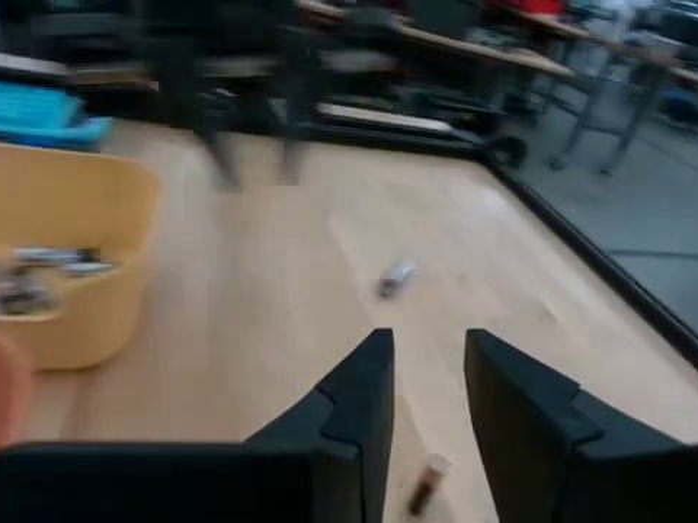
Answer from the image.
Please determine how far apart the spot at pixel 492,345 and the spot at pixel 266,172 are. In mm, please. Number only.
465
Find a silvery battery. Give the pixel, then the depth in mm.
394,273, 404 mm
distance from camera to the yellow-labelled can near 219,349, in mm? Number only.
Not visible.
